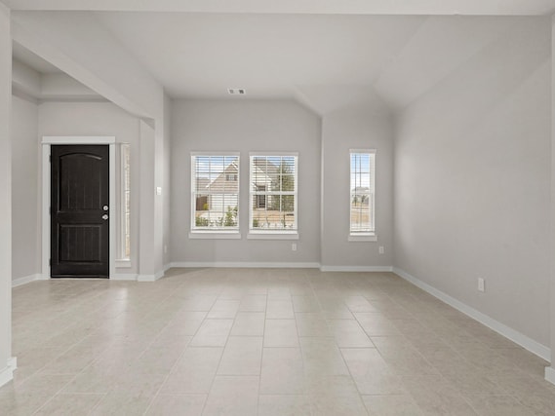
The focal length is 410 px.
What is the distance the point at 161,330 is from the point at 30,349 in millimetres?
1077

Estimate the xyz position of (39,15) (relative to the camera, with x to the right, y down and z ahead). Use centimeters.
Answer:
(-185, -150, 318)

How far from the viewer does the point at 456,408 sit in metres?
2.44

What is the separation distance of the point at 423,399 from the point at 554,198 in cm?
162

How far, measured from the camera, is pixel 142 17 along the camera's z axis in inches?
165

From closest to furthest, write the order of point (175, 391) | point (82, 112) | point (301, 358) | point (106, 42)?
point (175, 391), point (301, 358), point (106, 42), point (82, 112)

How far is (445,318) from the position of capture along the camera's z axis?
438cm

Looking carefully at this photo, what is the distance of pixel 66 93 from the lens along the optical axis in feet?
20.1

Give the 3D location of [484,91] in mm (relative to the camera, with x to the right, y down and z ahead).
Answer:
(2111, -1195, 4172)

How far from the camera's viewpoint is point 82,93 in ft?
20.2

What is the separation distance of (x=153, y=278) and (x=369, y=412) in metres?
4.65

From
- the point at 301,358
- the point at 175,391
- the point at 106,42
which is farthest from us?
the point at 106,42

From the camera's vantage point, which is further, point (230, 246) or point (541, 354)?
point (230, 246)

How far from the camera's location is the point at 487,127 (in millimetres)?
4125

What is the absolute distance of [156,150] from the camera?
6487 millimetres

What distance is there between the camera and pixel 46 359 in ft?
10.6

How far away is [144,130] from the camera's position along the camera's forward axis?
6.37 metres

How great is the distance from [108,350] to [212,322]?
1068 millimetres

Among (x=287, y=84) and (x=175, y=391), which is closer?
(x=175, y=391)

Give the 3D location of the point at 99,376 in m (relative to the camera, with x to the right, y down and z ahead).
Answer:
(-1.26, 1.19, 2.90)

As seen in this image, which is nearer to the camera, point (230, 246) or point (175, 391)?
point (175, 391)

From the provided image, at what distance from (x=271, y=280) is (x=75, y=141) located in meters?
3.81

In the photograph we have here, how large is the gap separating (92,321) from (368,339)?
2.82m
